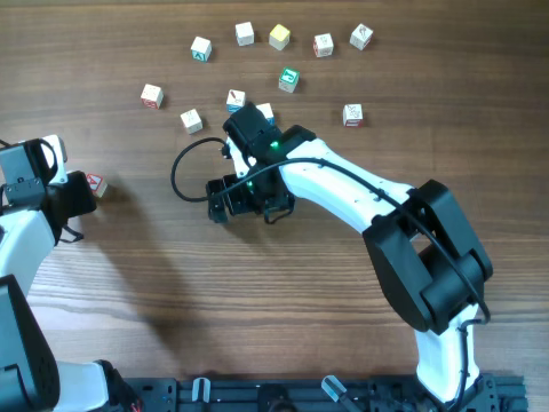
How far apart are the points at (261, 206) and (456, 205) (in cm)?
36.7
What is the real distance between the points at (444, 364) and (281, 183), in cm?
28.7
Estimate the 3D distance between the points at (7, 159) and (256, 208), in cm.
36.0
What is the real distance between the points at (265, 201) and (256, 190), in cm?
3.2
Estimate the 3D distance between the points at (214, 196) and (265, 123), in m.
0.159
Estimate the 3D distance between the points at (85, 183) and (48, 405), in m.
0.429
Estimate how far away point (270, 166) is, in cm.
66.4
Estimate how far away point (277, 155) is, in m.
0.645
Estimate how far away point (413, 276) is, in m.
0.489
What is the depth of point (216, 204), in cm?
81.7
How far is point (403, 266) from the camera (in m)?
0.486
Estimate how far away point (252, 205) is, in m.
0.816
